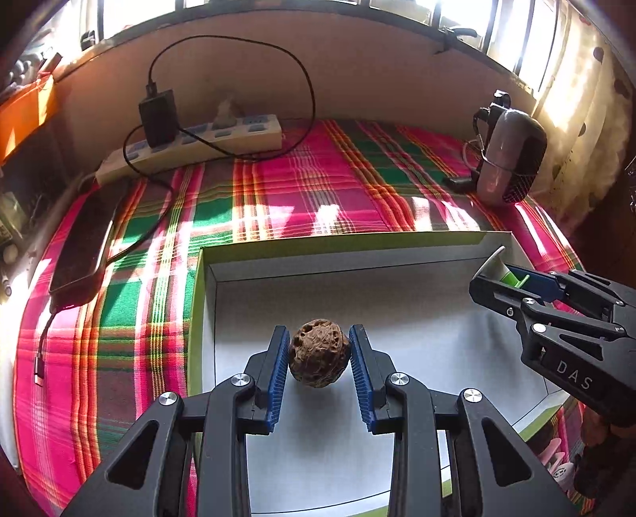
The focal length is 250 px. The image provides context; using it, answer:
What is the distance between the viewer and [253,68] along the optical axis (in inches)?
10.82

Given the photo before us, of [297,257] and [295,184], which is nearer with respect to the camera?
[297,257]

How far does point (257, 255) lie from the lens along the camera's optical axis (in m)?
0.138

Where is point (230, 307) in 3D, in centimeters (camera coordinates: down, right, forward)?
(2.9, -5.3, 14.0)

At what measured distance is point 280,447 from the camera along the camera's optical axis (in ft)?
0.310

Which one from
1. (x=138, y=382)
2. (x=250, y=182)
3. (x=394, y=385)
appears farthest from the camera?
(x=250, y=182)

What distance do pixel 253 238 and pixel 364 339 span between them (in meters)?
0.112

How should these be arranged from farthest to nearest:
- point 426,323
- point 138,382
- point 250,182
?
point 250,182
point 426,323
point 138,382

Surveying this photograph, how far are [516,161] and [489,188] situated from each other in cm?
5.1

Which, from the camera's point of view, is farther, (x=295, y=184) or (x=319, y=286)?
(x=295, y=184)

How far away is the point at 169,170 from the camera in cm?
24.2

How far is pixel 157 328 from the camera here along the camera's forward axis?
127 millimetres

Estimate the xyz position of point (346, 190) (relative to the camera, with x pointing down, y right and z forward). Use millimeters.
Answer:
(-66, 28, 230)

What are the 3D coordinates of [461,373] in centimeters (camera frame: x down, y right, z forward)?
(7.2, 9.1, 12.4)

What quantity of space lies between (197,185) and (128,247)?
3.74 inches

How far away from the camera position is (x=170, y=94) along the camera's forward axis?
20.8cm

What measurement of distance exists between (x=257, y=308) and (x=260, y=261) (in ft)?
0.093

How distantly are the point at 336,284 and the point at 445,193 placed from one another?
0.192 m

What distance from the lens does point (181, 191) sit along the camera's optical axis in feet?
0.709

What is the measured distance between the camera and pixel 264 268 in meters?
0.147

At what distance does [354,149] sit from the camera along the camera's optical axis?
29.4 cm

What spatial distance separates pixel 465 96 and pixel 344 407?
56.3cm

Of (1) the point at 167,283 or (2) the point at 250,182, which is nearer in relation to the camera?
(1) the point at 167,283
